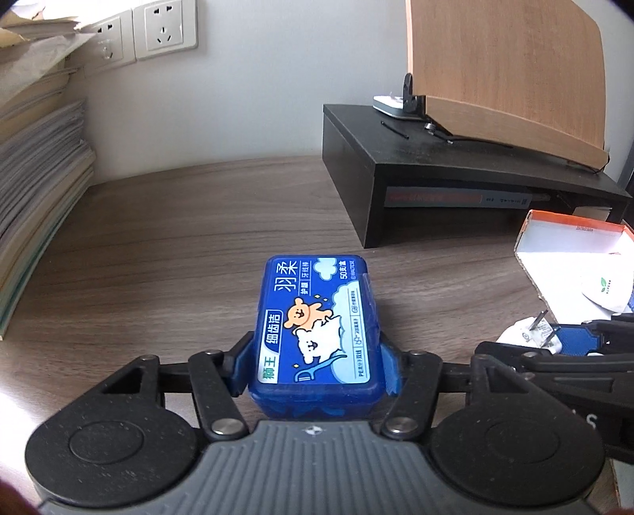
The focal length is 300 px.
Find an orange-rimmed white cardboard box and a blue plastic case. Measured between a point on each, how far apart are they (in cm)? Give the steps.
Orange-rimmed white cardboard box: pixel (555, 247), depth ≈ 23.9 cm
Blue plastic case: pixel (316, 340), depth ≈ 12.7 cm
Offset in the image plane ≈ 26.4 cm
Depth offset = 23.9 - 12.7 = 11.2 cm
Total distance = sqrt(offset in the image plane^2 + depth offset^2) = sqrt(26.4^2 + 11.2^2) = 28.7 cm
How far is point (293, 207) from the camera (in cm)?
28.5
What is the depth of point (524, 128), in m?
0.238
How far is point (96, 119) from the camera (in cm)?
28.8
